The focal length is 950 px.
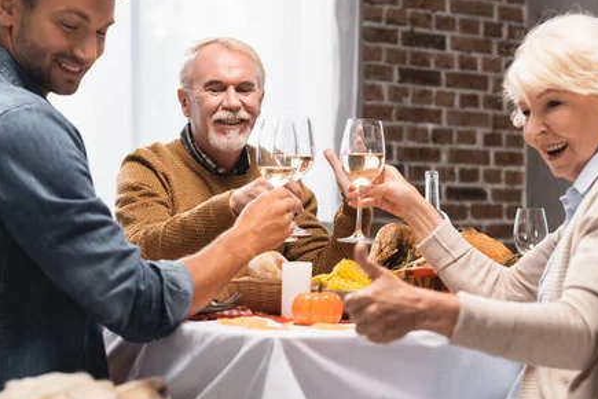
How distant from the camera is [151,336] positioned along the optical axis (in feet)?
5.04

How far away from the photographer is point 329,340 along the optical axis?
144 cm

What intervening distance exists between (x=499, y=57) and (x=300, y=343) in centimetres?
332

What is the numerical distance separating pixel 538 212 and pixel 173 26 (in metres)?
2.07

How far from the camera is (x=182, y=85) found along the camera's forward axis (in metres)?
2.92

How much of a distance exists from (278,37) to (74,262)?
2723 mm

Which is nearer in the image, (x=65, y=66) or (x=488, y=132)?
(x=65, y=66)

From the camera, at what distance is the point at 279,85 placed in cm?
403

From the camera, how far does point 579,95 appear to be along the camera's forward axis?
161cm

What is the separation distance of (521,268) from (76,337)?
0.88 m

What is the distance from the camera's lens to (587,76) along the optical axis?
1587 mm

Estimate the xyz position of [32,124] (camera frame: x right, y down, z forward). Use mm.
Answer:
(-406, -114, 1456)

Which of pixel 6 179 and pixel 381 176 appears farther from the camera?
pixel 381 176

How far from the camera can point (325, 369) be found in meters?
1.43

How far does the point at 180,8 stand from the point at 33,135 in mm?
2473

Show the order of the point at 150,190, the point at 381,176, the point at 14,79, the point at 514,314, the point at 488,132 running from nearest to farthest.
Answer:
1. the point at 514,314
2. the point at 14,79
3. the point at 381,176
4. the point at 150,190
5. the point at 488,132

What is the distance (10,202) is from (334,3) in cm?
290

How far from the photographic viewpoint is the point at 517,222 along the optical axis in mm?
2187

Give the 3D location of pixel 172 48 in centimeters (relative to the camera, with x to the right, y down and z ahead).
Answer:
(-50, -60, 381)

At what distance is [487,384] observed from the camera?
163 cm

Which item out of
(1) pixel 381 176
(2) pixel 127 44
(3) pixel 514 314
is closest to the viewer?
(3) pixel 514 314

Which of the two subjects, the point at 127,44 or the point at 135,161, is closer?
the point at 135,161

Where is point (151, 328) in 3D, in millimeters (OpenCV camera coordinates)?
(-235, 205, 1518)
